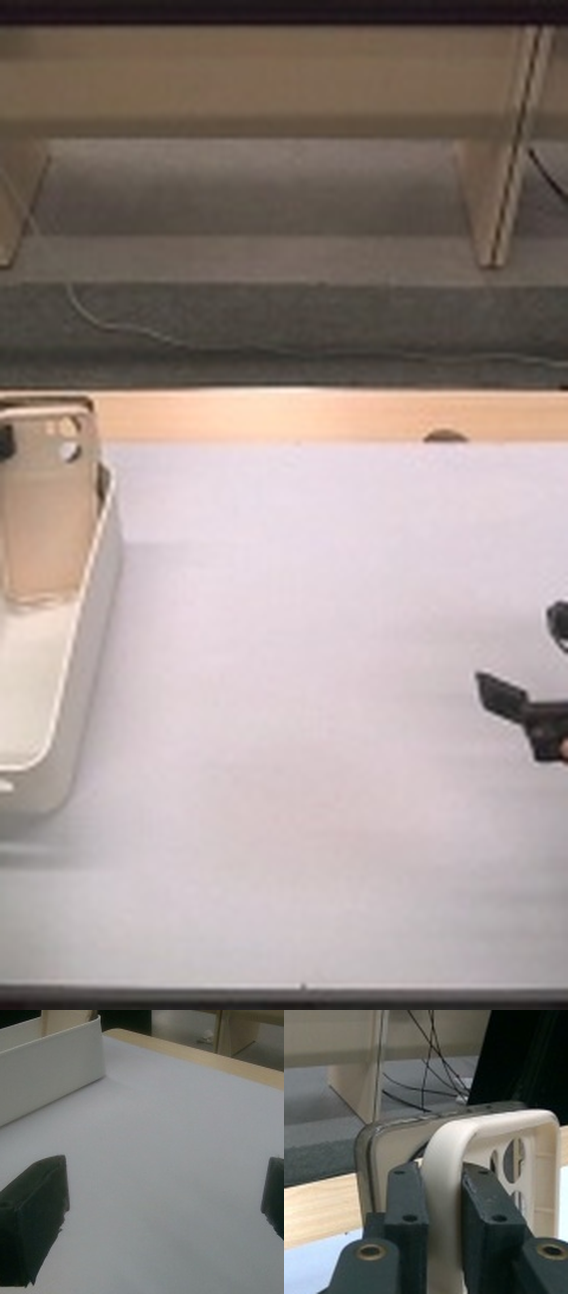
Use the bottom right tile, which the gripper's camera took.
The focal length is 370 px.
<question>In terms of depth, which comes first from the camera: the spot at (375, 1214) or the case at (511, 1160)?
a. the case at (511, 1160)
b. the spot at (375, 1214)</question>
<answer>b</answer>
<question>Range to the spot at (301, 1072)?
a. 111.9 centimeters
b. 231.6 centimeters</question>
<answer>b</answer>
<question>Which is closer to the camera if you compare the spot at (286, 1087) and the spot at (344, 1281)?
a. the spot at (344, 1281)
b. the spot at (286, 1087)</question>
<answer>a</answer>
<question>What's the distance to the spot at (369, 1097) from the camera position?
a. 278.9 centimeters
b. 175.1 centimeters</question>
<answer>b</answer>
